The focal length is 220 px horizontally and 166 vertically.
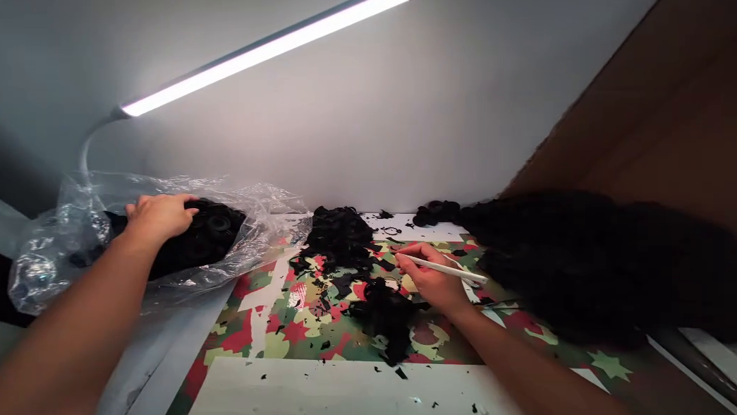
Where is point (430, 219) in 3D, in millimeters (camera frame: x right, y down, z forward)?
(150, 45, 577)

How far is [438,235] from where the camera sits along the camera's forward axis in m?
0.547

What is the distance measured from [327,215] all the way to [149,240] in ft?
1.100

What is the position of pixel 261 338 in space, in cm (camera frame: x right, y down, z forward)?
(-15.1, 25.0, 28.1)

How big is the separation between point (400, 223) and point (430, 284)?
0.929 ft

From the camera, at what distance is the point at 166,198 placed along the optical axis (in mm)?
294

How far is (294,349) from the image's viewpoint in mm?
276

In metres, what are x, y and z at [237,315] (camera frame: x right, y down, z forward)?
(-0.202, 0.224, 0.303)

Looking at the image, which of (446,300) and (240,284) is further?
(240,284)

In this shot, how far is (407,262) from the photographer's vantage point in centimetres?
32.7

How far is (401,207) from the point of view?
619mm

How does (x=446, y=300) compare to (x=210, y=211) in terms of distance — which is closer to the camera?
(x=446, y=300)

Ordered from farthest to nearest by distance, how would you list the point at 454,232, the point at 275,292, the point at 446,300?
1. the point at 454,232
2. the point at 275,292
3. the point at 446,300

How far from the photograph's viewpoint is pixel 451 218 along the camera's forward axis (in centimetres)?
58.6

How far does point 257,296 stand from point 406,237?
34.9cm

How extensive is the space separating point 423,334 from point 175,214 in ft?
1.388

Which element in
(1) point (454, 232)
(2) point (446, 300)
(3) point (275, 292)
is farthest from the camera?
(1) point (454, 232)

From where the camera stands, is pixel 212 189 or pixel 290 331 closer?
pixel 290 331

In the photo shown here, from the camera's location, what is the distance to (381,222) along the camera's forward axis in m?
0.569

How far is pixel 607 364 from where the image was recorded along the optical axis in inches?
12.47

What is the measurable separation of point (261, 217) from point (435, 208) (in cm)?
42.1

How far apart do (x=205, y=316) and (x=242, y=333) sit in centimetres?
7.5

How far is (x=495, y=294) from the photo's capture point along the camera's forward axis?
393 millimetres
